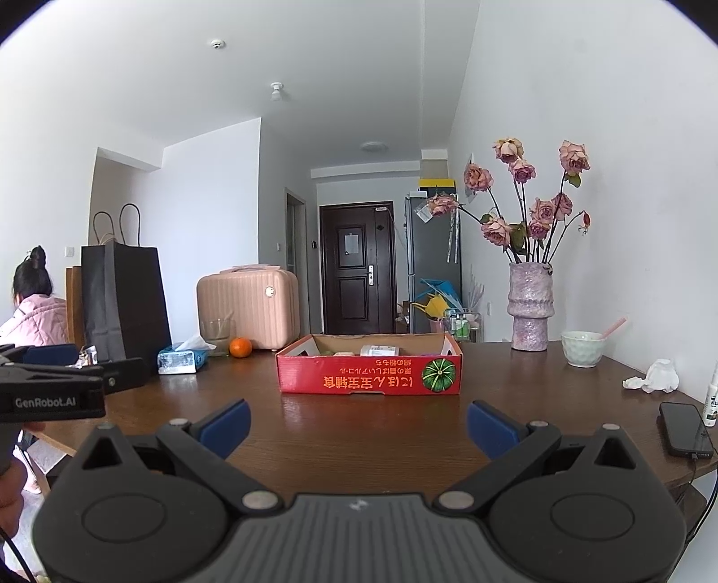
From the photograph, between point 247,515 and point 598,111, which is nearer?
point 247,515

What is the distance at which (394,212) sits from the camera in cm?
493.7

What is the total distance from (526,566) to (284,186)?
4.127m

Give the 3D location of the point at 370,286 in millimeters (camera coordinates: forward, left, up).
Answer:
(5158, -166, 586)

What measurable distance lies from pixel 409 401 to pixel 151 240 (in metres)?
3.781

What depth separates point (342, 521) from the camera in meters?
0.049

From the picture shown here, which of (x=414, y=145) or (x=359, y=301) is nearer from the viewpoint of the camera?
(x=414, y=145)

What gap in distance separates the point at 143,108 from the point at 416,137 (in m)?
3.063

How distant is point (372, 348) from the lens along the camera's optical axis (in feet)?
2.372

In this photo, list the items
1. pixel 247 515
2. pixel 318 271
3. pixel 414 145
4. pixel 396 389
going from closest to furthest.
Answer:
pixel 247 515
pixel 396 389
pixel 414 145
pixel 318 271

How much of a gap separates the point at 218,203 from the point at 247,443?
3242 mm

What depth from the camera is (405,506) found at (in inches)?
2.07

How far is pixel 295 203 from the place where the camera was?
13.930 feet

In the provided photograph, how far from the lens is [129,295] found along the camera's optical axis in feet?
2.022

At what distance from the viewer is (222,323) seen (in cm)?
90.4

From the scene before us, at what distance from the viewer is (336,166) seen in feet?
15.253

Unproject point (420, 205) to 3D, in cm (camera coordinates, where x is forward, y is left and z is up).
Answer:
(323.7, -62.0, 121.6)
